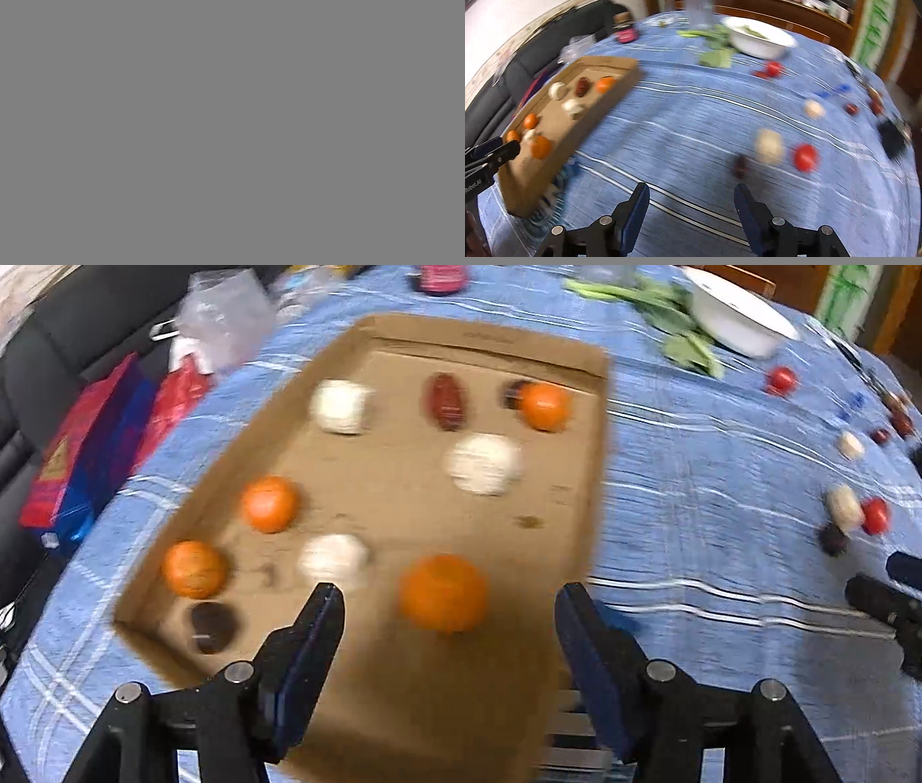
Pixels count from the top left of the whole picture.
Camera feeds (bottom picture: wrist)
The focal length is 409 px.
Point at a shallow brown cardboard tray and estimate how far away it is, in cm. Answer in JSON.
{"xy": [485, 765], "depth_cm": 13.9}
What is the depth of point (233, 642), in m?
0.17
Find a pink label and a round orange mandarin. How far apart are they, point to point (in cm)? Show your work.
Pink label: pixel (439, 265), depth: about 39.4 cm
Round orange mandarin: pixel (444, 592), depth: about 16.3 cm
Difference across the image: about 27.8 cm
Depth difference = 39.4 - 16.3 = 23.1 cm
Total distance = sqrt(difference across the image^2 + depth difference^2) = sqrt(27.8^2 + 23.1^2) = 36.1 cm
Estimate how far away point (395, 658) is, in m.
0.17
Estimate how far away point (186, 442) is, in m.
0.26
